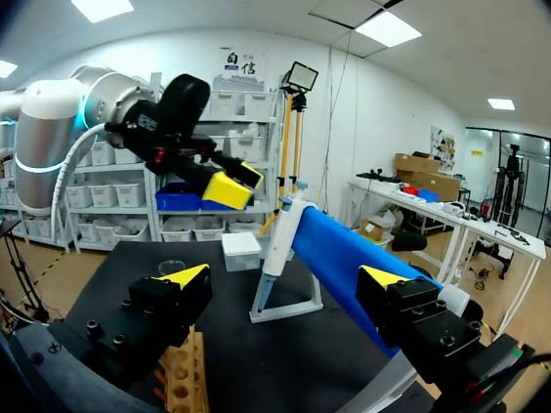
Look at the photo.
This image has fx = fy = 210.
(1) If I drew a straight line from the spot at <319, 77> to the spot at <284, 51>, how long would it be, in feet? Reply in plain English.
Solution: The distance of the spot at <319, 77> from the spot at <284, 51> is about 1.9 ft.
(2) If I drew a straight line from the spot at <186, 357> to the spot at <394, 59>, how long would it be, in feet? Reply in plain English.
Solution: The distance of the spot at <186, 357> from the spot at <394, 59> is about 11.6 ft.
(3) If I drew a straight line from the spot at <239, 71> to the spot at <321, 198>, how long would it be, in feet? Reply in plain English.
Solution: The distance of the spot at <239, 71> from the spot at <321, 198> is about 6.3 ft.
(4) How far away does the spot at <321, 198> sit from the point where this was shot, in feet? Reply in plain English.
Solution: The camera sees the spot at <321, 198> at a depth of 8.8 ft.
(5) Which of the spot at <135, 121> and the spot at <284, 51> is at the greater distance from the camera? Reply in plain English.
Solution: In this photo, of the spot at <135, 121> and the spot at <284, 51>, the more distant one is the spot at <284, 51>.
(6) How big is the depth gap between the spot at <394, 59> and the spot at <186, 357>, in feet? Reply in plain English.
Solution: Taking the spot at <186, 357> as the reference, the spot at <394, 59> is farther away by 6.1 ft.
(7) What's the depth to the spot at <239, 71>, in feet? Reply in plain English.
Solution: The scene depth at the spot at <239, 71> is 6.5 ft.
